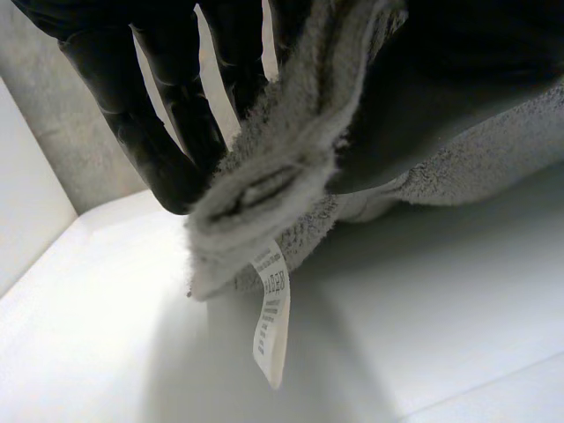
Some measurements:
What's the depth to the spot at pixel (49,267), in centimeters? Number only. 42.4
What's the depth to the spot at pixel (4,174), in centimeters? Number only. 44.9
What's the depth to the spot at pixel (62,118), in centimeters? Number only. 54.9
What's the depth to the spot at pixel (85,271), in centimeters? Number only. 39.3
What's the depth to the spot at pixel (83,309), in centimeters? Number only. 32.4
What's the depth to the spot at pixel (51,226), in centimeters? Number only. 50.8
